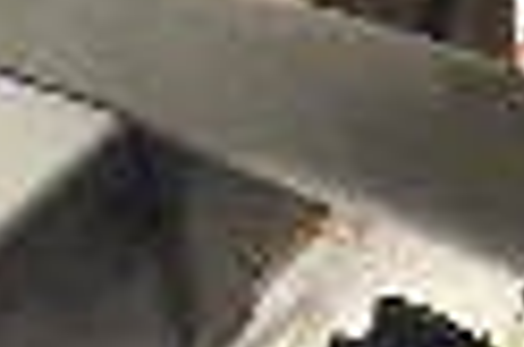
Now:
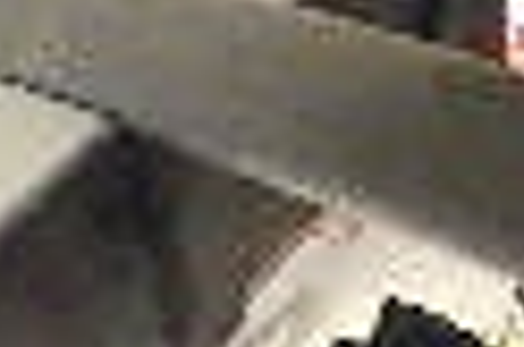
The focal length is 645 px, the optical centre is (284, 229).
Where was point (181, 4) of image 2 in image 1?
[190, 3]
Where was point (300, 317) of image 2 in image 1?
[305, 319]
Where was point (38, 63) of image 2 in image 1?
[46, 62]
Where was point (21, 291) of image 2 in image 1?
[26, 290]
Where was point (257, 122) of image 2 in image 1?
[264, 122]
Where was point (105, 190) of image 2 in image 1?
[110, 190]
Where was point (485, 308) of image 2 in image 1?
[492, 309]
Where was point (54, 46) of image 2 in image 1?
[63, 45]
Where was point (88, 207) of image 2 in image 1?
[93, 207]
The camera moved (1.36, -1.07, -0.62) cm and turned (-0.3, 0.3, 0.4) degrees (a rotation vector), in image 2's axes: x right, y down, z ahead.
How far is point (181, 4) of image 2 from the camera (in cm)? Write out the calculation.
Same point in image 1: (190, 3)
Lens distortion: too large to triangulate
Depth by eye: about 208.8 cm
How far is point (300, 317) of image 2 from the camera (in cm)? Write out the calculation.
Same point in image 1: (305, 319)
Lens distortion: small
Without the rotation = (305, 319) rotated by (0.3, -0.3, -0.4) degrees = (302, 315)
Disparity in x = 302 - 300 = 2 px, too small to triangulate
Depth by eye: about 551.6 cm
